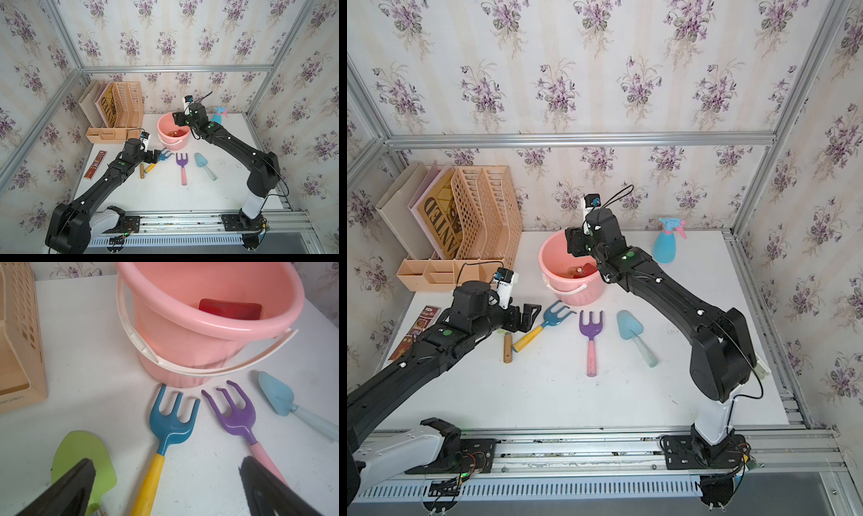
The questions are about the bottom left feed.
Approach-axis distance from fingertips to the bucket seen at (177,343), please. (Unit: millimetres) 104 millimeters ahead.
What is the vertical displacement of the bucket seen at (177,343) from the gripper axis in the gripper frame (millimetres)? 42 millimeters up.
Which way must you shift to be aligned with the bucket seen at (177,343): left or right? Easy: right.
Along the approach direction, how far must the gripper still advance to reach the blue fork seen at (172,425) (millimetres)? 120 millimeters forward.
